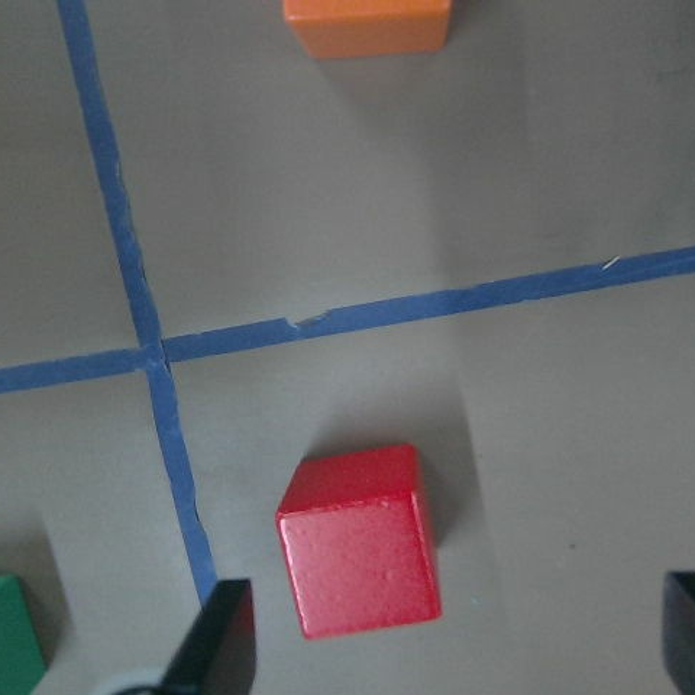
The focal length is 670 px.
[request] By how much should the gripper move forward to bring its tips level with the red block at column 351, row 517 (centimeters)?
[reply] Still 6.4 cm.
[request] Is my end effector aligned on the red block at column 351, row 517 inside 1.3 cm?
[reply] no
